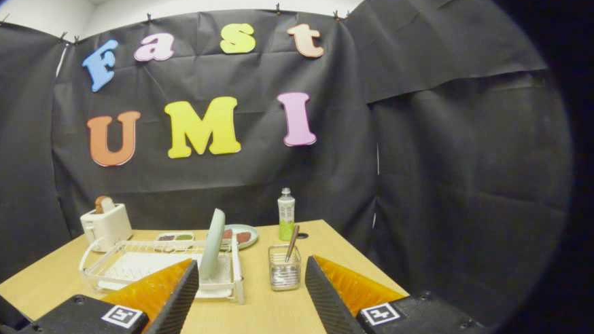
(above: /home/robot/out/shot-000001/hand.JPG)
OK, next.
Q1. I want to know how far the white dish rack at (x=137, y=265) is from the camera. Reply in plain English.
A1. In this image, the depth of the white dish rack at (x=137, y=265) is roughly 459mm.

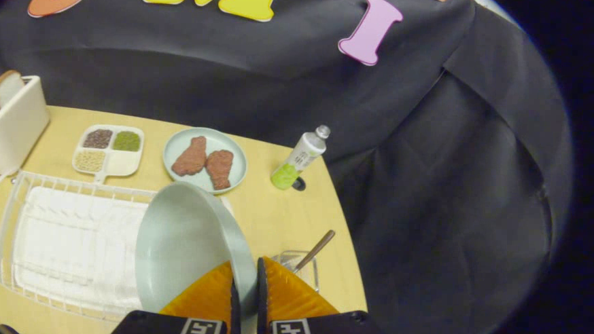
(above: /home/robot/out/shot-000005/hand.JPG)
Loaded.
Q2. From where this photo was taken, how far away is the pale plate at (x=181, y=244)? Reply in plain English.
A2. Along the camera's viewing axis, the pale plate at (x=181, y=244) is 190mm out.

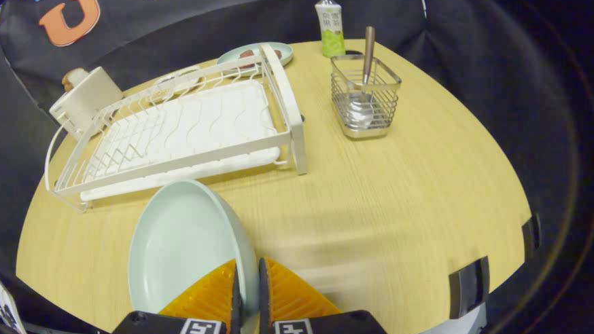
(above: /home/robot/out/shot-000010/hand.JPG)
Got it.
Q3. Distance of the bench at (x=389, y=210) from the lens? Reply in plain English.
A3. As far as I can tell, the bench at (x=389, y=210) is 248mm from the camera.

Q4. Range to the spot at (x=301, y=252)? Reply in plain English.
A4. From the lens, the spot at (x=301, y=252) is about 220mm away.

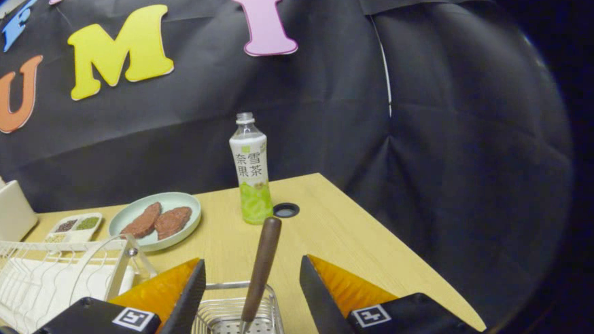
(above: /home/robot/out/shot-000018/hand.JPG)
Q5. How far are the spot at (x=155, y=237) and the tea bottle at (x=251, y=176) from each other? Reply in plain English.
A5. In the real scene, the spot at (x=155, y=237) and the tea bottle at (x=251, y=176) are separated by 222mm, point to point.

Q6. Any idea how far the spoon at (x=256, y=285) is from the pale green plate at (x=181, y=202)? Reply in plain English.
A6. The straight-line distance between the spoon at (x=256, y=285) and the pale green plate at (x=181, y=202) is 413mm.

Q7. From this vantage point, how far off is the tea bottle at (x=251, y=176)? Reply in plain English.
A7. The z-distance from the camera to the tea bottle at (x=251, y=176) is 339mm.

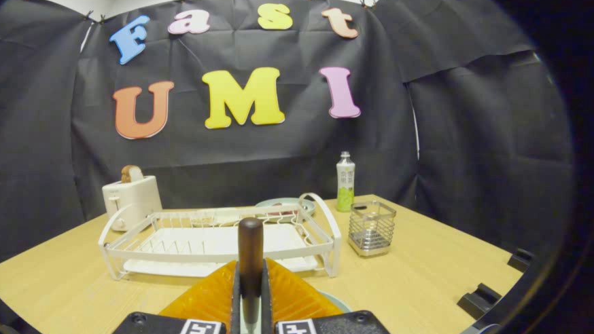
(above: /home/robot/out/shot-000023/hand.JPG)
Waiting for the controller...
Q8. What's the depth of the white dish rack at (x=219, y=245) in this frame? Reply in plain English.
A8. The depth at the white dish rack at (x=219, y=245) is 430mm.

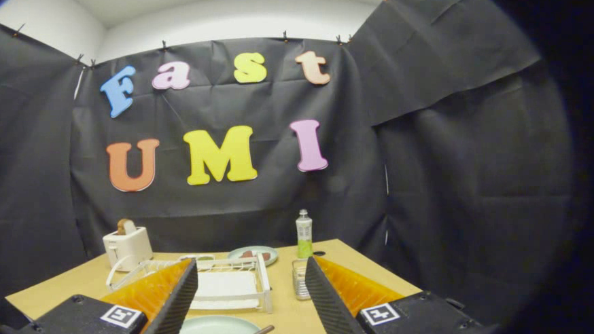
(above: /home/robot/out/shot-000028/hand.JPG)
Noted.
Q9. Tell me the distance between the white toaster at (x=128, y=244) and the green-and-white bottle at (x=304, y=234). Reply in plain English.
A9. The direct distance between the white toaster at (x=128, y=244) and the green-and-white bottle at (x=304, y=234) works out to 659mm.

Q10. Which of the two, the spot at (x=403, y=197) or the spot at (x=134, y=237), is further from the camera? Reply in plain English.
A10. For the spot at (x=403, y=197) versus the spot at (x=134, y=237), the deeper object is the spot at (x=403, y=197).

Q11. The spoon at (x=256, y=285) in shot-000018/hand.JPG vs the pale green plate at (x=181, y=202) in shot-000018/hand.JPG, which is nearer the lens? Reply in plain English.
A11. Of the spoon at (x=256, y=285) in shot-000018/hand.JPG and the pale green plate at (x=181, y=202) in shot-000018/hand.JPG, nearest the camera position is the spoon.

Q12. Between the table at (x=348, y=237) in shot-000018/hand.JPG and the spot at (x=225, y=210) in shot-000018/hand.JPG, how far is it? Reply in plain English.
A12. The segment joining the spot at (x=225, y=210) in shot-000018/hand.JPG and the table at (x=348, y=237) in shot-000018/hand.JPG has a length of 257mm.

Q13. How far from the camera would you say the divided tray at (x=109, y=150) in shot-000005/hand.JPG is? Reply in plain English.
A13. From where the picture was taken, the divided tray at (x=109, y=150) in shot-000005/hand.JPG is about 376mm away.

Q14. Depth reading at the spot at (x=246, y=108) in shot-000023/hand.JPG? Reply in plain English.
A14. Along the camera's viewing axis, the spot at (x=246, y=108) in shot-000023/hand.JPG is 913mm out.

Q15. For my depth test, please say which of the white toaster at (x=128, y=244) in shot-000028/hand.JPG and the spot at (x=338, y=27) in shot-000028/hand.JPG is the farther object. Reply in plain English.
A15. Seen from the camera, of the white toaster at (x=128, y=244) in shot-000028/hand.JPG and the spot at (x=338, y=27) in shot-000028/hand.JPG the further one is the spot at (x=338, y=27) in shot-000028/hand.JPG.

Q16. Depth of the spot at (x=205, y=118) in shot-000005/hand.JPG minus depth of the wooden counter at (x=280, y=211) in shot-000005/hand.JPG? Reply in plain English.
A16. Along the optical axis, the spot at (x=205, y=118) in shot-000005/hand.JPG lies beyond the wooden counter at (x=280, y=211) in shot-000005/hand.JPG by 140mm.

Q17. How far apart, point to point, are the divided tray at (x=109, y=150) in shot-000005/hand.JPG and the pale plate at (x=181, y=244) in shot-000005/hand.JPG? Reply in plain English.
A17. The direct distance between the divided tray at (x=109, y=150) in shot-000005/hand.JPG and the pale plate at (x=181, y=244) in shot-000005/hand.JPG works out to 397mm.

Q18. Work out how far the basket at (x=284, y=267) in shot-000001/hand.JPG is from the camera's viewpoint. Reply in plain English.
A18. Relative to the camera, the basket at (x=284, y=267) in shot-000001/hand.JPG sits at a depth of 476mm.

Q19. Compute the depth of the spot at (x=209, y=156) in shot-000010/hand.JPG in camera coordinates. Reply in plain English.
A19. From the lens, the spot at (x=209, y=156) in shot-000010/hand.JPG is about 229mm away.

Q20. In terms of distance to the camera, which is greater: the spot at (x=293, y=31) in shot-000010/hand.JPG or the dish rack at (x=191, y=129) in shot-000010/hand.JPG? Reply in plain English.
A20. Between the spot at (x=293, y=31) in shot-000010/hand.JPG and the dish rack at (x=191, y=129) in shot-000010/hand.JPG, the object deeper in the scene is the spot at (x=293, y=31) in shot-000010/hand.JPG.

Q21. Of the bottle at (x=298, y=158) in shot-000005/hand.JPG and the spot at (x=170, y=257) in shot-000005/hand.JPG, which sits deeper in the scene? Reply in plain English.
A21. Of the bottle at (x=298, y=158) in shot-000005/hand.JPG and the spot at (x=170, y=257) in shot-000005/hand.JPG, the one farther from the camera is the bottle at (x=298, y=158) in shot-000005/hand.JPG.

